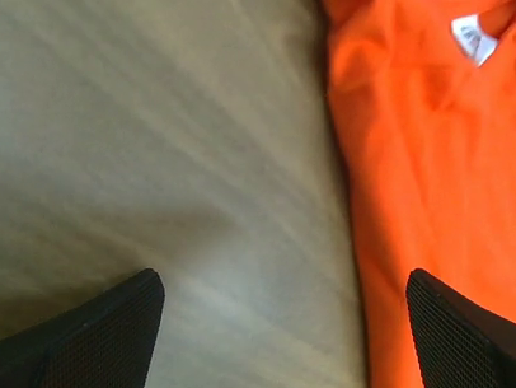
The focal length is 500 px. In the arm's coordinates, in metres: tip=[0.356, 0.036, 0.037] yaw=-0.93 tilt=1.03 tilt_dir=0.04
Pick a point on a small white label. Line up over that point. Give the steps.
Small white label: pixel (478, 45)
Spot straight below the gripper: (230, 263)
Error right in the image ~ 0.146 m
Error up in the image ~ 0.094 m
Image right, in the arm's axes = (cos(yaw), sin(yaw)) = (cos(-0.93), sin(-0.93)) = (0.598, -0.802)
Image up, in the arm's axes = (-sin(yaw), cos(yaw)) = (0.802, 0.598)
Move = error right * image right + error up * image up = 0.146 * (0.598, -0.802) + 0.094 * (0.802, 0.598) = (0.163, -0.061) m
Target = tip + move = (0.356, 0.036) + (0.163, -0.061) = (0.519, -0.025) m
Distance to move = sqrt(0.163**2 + (-0.061)**2) = 0.174 m
Lined up before the move (within 0.02 m)? 0.174 >= 0.02, so no
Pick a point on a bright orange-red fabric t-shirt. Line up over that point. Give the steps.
Bright orange-red fabric t-shirt: pixel (449, 47)
Spot straight below the gripper: (230, 263)
Error right in the image ~ 0.088 m
Error up in the image ~ 0.079 m
Image right, in the arm's axes = (cos(yaw), sin(yaw)) = (cos(-0.93), sin(-0.93)) = (0.598, -0.802)
Image up, in the arm's axes = (-sin(yaw), cos(yaw)) = (0.802, 0.598)
Move = error right * image right + error up * image up = 0.088 * (0.598, -0.802) + 0.079 * (0.802, 0.598) = (0.116, -0.023) m
Target = tip + move = (0.356, 0.036) + (0.116, -0.023) = (0.472, 0.013) m
Distance to move = sqrt(0.116**2 + (-0.023)**2) = 0.118 m
Lined up before the move (within 0.02 m)? 0.118 >= 0.02, so no
